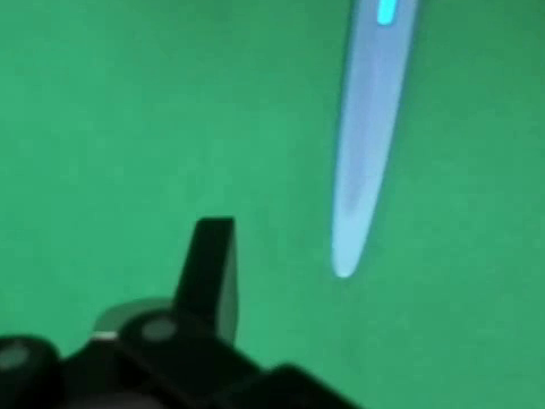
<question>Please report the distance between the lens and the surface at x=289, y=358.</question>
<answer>Approximately 11.2 inches.</answer>
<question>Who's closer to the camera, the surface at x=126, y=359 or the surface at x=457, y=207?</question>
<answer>The closer one is the surface at x=126, y=359.</answer>
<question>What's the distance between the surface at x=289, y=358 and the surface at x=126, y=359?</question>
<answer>About 6.9 inches.</answer>
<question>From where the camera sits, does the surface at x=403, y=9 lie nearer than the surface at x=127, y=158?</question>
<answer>yes</answer>
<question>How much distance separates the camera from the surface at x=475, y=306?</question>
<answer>Its depth is about 10.6 inches.</answer>
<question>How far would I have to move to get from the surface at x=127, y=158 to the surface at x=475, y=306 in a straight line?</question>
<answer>Roughly 4.7 inches in a straight line.</answer>
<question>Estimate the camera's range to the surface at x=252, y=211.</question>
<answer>I'd say 10.0 inches.</answer>
